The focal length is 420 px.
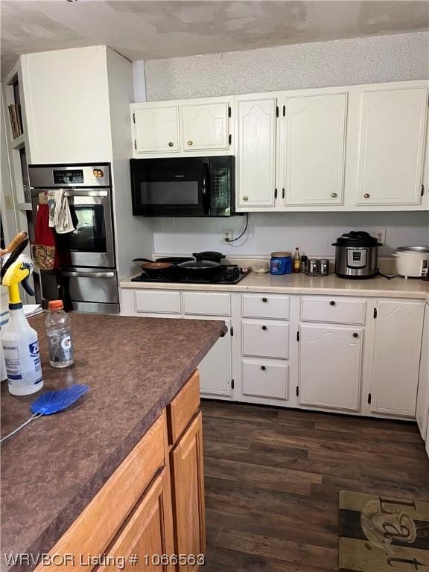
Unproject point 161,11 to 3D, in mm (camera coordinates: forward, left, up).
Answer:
(2283, 284, 1485)

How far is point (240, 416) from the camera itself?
9.23 feet

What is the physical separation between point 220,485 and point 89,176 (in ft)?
6.98

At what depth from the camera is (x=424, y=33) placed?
267 cm

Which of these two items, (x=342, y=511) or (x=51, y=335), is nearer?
(x=51, y=335)

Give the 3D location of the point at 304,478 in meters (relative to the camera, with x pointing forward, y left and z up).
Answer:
(2.19, -0.47, -1.00)

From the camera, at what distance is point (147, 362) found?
1.31m

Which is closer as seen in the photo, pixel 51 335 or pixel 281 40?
pixel 51 335

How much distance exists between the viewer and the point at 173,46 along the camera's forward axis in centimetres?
284

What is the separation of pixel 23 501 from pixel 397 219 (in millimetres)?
2917

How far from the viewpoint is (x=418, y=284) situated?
8.70 ft

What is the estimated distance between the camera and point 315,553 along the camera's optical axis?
1.75 metres

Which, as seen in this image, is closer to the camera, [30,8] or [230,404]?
[30,8]

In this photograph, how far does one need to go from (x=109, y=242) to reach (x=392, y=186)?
1.92 metres

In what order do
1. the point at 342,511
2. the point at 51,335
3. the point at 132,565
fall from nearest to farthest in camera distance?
the point at 132,565 → the point at 51,335 → the point at 342,511

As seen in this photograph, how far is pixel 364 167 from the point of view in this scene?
2.72 meters

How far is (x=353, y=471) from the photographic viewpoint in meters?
2.24

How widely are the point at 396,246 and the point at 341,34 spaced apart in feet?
4.76

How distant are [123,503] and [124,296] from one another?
2132mm

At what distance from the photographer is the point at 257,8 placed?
7.45 feet

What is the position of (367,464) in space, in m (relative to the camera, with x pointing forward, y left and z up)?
(2.30, -0.83, -0.97)

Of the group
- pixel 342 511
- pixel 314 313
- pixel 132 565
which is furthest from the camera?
pixel 314 313

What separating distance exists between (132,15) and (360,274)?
6.75 feet
